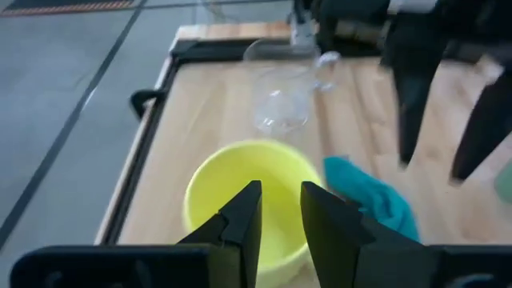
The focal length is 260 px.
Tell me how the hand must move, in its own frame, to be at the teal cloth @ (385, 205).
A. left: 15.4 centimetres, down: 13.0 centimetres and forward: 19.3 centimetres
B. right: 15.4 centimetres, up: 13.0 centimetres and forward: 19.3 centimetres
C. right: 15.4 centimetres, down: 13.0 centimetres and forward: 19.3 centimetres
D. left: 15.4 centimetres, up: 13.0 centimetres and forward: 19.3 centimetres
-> C. right: 15.4 centimetres, down: 13.0 centimetres and forward: 19.3 centimetres
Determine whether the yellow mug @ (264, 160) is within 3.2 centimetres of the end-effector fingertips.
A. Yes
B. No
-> B. No
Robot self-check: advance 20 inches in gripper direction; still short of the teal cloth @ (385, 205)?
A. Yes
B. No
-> B. No
